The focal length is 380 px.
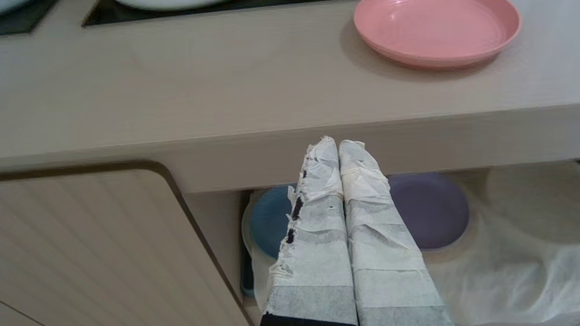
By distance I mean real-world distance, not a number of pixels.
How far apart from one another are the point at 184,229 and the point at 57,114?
212 millimetres

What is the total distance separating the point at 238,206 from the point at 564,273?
671 mm

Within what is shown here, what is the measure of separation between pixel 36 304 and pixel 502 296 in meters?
0.908

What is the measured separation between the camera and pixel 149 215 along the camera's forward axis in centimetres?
50.0

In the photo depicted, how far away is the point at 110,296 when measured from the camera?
0.691m

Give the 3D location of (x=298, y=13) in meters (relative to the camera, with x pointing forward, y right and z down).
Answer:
(0.561, 0.013, -0.220)

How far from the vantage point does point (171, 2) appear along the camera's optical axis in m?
0.588

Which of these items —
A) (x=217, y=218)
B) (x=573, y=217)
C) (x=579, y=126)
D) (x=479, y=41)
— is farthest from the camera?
(x=573, y=217)

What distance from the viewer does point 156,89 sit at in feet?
1.563

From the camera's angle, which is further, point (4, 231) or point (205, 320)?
point (205, 320)

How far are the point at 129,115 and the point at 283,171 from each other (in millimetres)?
191

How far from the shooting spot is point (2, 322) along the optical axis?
31.10 inches

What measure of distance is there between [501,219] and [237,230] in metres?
0.549

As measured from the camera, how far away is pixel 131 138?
16.56 inches

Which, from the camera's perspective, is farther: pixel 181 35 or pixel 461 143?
pixel 181 35

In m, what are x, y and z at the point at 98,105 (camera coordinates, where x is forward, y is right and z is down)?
(0.468, -0.232, -0.069)

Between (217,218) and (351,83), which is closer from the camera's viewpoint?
(351,83)

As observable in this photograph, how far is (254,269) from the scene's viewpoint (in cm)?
75.3

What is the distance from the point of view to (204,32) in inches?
21.84

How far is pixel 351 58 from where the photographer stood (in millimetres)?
470

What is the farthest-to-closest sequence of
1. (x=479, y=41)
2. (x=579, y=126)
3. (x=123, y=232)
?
1. (x=123, y=232)
2. (x=479, y=41)
3. (x=579, y=126)

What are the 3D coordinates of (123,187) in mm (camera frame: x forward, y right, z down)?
(459, -200, 30)

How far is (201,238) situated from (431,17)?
1.471 ft
